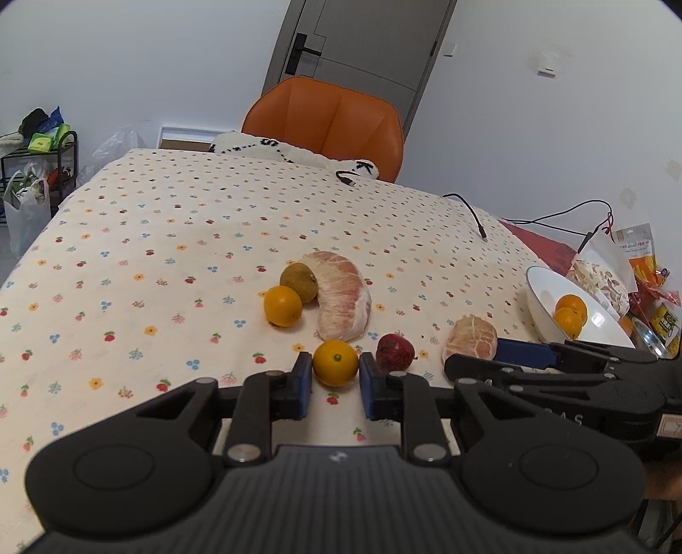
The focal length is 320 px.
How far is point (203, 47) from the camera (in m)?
1.131
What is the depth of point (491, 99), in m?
1.143
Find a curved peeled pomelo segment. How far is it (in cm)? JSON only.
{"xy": [344, 298], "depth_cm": 21.5}
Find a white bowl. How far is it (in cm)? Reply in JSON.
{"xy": [548, 285], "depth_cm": 34.9}
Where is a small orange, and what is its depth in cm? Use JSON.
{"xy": [569, 301], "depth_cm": 30.0}
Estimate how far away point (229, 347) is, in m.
0.171
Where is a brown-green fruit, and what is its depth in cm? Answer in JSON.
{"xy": [297, 275], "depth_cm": 21.0}
